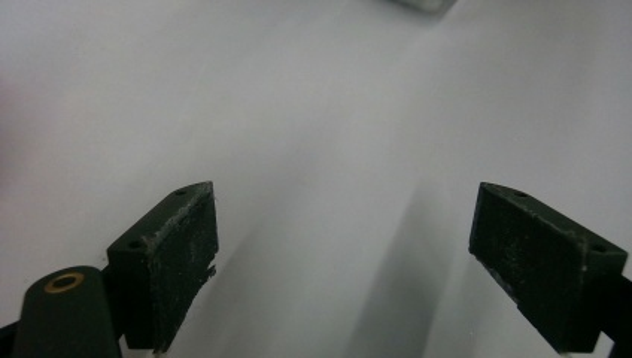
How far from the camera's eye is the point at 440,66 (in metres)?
0.175

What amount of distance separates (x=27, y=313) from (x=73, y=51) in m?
0.167

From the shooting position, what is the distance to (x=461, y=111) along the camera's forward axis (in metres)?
0.161

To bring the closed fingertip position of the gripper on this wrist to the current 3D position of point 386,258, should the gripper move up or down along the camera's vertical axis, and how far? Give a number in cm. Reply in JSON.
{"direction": "down", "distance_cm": 2.3}

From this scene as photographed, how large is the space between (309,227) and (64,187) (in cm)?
9.9

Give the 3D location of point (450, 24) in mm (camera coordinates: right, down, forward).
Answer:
(81, -93, 193)

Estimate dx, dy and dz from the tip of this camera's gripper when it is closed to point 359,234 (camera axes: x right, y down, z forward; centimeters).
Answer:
(0.8, 1.4, 1.4)

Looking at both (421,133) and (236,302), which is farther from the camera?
(421,133)

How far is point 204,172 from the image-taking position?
0.136m

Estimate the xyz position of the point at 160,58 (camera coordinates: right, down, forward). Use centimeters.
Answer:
(-8.1, -6.3, 16.8)

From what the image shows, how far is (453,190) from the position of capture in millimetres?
139

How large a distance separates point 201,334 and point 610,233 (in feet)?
0.544

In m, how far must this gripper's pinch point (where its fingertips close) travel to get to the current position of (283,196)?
0.030

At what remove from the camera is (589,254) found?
61 millimetres

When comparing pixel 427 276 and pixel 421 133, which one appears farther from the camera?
pixel 421 133

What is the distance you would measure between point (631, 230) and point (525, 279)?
104 millimetres

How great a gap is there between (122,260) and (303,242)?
7.1 centimetres

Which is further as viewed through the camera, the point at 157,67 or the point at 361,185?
the point at 157,67

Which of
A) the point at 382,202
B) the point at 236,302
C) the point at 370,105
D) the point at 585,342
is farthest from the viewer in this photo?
the point at 370,105

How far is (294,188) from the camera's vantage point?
135 millimetres

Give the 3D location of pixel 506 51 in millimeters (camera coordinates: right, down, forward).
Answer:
(110, -74, 186)

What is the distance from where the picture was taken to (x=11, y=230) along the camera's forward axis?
11.9 cm

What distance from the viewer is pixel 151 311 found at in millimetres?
65

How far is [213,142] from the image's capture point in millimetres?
143

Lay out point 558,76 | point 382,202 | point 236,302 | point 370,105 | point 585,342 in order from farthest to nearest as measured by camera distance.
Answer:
point 558,76 > point 370,105 > point 382,202 > point 236,302 > point 585,342

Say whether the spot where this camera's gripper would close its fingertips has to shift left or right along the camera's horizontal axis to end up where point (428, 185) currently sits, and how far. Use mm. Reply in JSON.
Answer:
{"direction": "right", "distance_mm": 39}

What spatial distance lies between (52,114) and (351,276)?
0.151 m
